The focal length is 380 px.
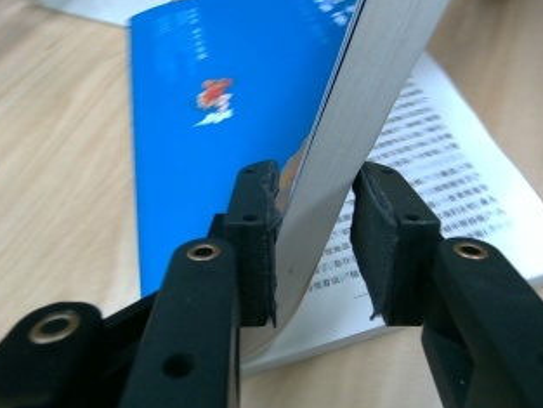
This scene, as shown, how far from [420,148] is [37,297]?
210mm

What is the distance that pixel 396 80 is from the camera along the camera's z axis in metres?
0.082

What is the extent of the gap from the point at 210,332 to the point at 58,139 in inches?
9.46

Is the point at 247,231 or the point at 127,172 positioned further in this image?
the point at 127,172

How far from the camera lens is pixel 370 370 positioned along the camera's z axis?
0.148 m

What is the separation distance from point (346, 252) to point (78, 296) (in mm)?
131

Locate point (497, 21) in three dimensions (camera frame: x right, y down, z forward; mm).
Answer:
(153, -123, 245)

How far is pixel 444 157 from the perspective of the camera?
0.194m

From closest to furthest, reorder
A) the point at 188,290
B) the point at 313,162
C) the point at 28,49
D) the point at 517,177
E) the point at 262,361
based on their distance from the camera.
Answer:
the point at 188,290 → the point at 313,162 → the point at 262,361 → the point at 517,177 → the point at 28,49

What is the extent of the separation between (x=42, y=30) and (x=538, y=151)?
38.0cm

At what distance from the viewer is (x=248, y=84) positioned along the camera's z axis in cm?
19.9

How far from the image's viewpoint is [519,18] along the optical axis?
243mm

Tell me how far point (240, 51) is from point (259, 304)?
0.566ft

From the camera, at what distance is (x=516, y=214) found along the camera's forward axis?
171 mm

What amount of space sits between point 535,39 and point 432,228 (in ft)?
0.770

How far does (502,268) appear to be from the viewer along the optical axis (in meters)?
0.066

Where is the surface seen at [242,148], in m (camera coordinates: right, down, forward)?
(-0.013, -0.026, 0.176)

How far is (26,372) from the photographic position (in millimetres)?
51

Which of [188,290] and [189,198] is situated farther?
[189,198]

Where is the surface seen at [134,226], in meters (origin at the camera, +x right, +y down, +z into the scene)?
(-0.072, 0.012, 0.203)

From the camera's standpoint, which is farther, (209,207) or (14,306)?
(14,306)

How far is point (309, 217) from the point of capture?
0.100 meters

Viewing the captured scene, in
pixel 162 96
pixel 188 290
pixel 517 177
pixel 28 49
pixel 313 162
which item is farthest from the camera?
pixel 28 49
